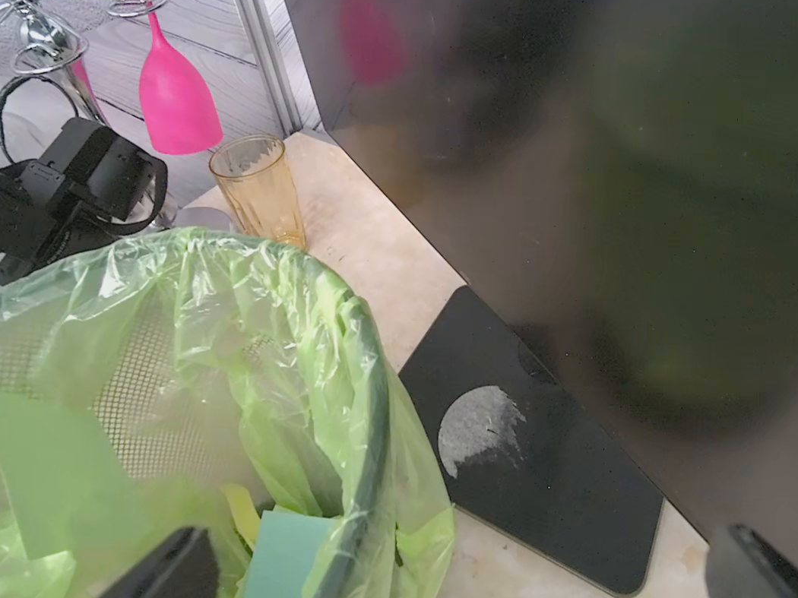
Where does the black monitor @ (769, 75) lie vertically with respect to the gripper's line of approach, according to the wrist camera? [m]
Up by 0.066 meters

Is the gripper pointing at the green liner @ (216, 266) tightly enough, meaning within 0.05 meters? True or false?
False

How far is it, along the gripper's heading, from the fingertips to the black monitor @ (769, 75)? [m]
0.056 meters

Whether the black monitor @ (769, 75) is to the gripper's right. True or false?
True

